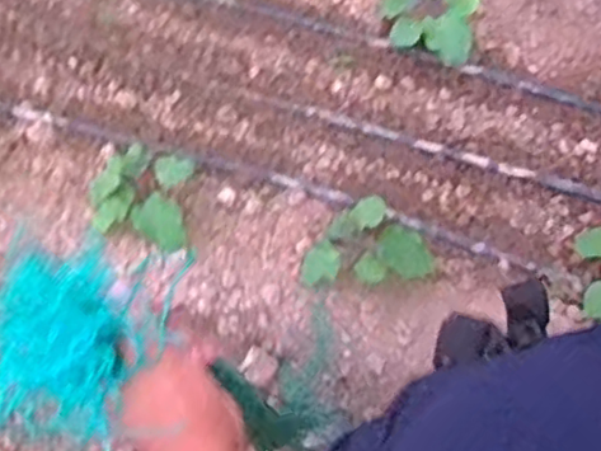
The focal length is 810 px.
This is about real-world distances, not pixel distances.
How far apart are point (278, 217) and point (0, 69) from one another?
0.75m

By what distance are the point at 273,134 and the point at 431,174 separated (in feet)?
1.18

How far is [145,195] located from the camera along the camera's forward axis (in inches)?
66.78

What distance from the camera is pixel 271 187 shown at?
1.76m

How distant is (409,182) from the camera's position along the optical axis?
1.77m

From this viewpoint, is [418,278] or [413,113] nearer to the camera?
[418,278]

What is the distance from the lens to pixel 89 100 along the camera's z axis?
6.155 ft

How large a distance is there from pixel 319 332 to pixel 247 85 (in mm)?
590

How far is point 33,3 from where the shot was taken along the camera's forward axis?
6.437 ft

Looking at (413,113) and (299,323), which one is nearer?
(299,323)

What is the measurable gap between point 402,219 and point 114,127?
26.92 inches

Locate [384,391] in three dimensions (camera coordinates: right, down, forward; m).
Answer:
(0.164, 0.325, 1.574)

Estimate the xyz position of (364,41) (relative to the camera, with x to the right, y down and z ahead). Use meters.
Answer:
(0.144, -0.418, 1.823)

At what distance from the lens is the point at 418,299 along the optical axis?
161.7 centimetres

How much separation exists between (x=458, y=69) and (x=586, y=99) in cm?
29.6

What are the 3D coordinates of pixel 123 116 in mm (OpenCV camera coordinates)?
(-398, -247, 1856)

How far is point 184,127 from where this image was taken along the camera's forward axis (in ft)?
5.99

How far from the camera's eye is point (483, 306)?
163.6 cm

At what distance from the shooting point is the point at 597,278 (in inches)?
64.13

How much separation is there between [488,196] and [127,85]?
85.9 cm
